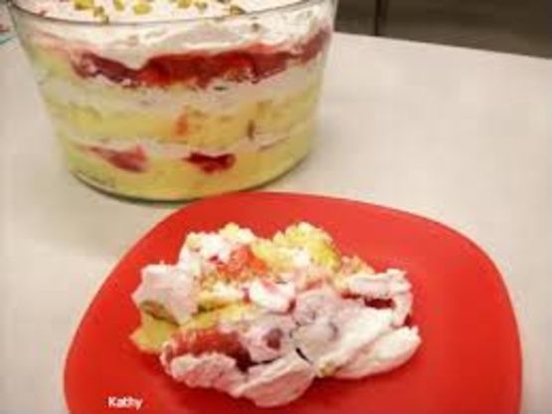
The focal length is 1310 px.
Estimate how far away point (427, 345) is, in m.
0.637
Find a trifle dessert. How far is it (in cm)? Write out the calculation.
Location: (273, 313)
Opposite edges: (137, 308), (412, 319)
Apparent size = √((412 − 137)² + (319 − 308)²) = 275 px
True size ≈ 13.0 cm
Distance from the camera = focal length × true size / apparent size = 1310 × 13.0 / 275 = 61.9 cm
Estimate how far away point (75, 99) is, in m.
0.728
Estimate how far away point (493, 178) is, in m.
0.800
